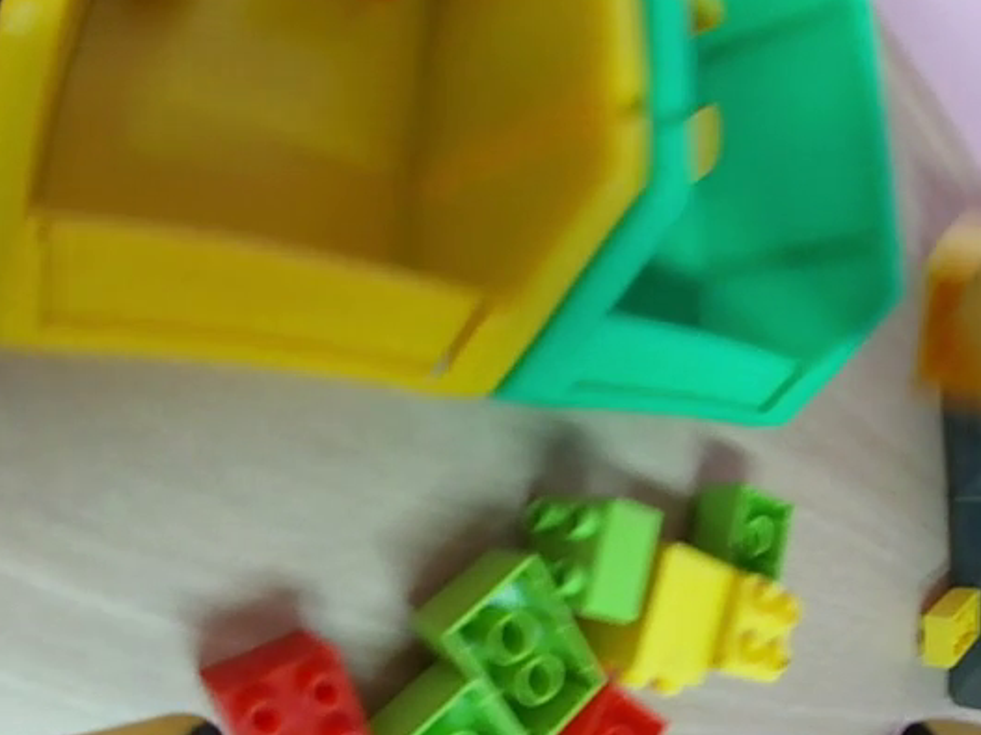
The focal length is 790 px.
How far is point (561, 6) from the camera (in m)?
0.163
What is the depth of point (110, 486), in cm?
15.2
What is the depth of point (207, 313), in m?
0.134
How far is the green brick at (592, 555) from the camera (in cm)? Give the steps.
Physical size: about 3.2 cm
Opposite edges: (590, 618), (594, 499)
Size in the image = sqrt((594 - 590)^2 + (618 - 499)^2) = 119 px
Depth = focal length * physical size / size in the image = 790 * 3.2 / 119 = 21.2 cm
